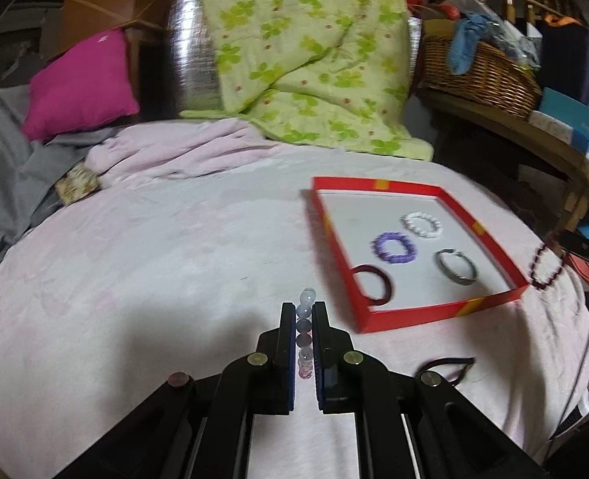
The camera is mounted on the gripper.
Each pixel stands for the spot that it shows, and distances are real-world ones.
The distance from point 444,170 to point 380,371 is 78.9 cm.
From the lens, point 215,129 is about 51.7 cm away.
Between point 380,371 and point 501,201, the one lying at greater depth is point 501,201.
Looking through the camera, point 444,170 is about 66.7 cm away.
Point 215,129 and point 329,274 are 43.5 cm apart.
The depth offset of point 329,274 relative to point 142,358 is 10.3 cm.
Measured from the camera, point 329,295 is 24.9 cm away.
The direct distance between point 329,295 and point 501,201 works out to 66.3 cm.
